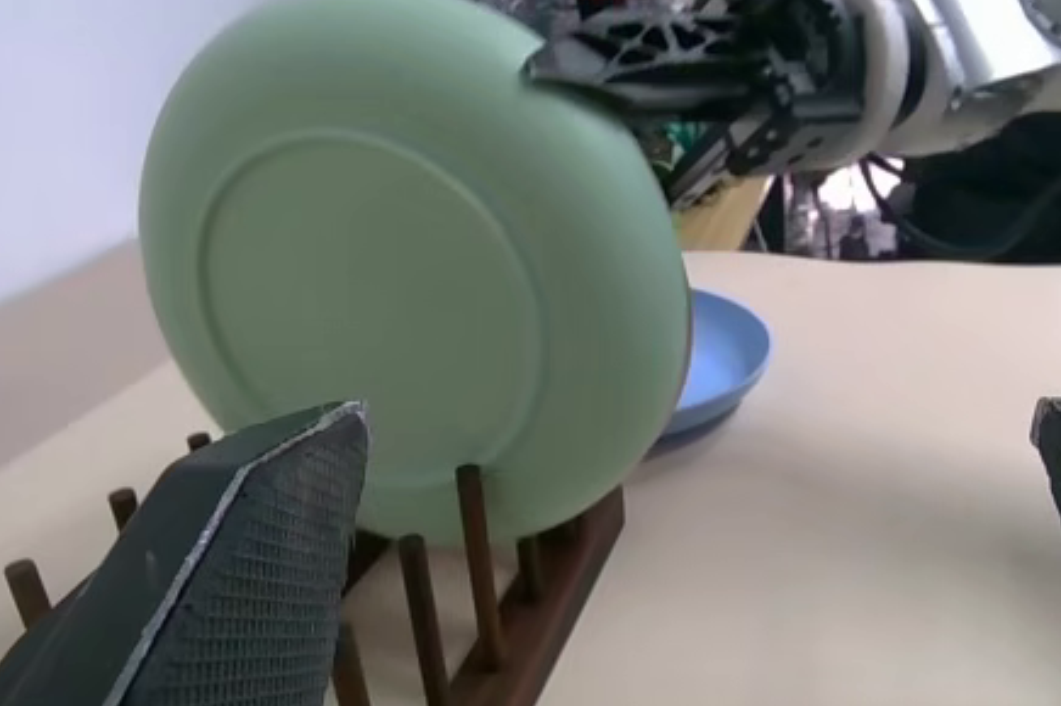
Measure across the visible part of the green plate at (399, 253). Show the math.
True span ≈ 18.1 cm
Opposite edges: (205, 49), (617, 483)
Span in pixels = √((617 - 205)² + (483 - 49)²) = 598 px
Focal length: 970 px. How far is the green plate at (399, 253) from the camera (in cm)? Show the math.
Depth = focal length × true span / span in pixels = 970 × 18.1 / 598 = 29.4 cm
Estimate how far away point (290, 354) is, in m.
0.317
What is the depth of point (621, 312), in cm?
28.0
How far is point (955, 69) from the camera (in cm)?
33.7
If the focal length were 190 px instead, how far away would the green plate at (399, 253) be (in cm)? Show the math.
Depth = focal length × true span / span in pixels = 190 × 18.1 / 598 = 5.8 cm
